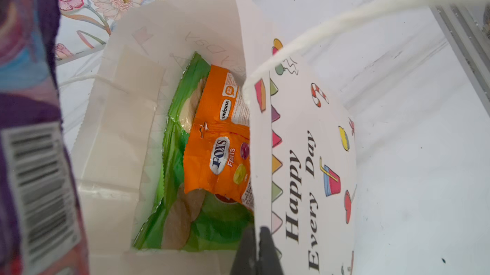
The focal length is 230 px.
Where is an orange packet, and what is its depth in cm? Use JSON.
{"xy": [217, 171], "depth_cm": 20.1}
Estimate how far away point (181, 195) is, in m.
0.207
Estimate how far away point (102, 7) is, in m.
0.555
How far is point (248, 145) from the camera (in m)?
0.230
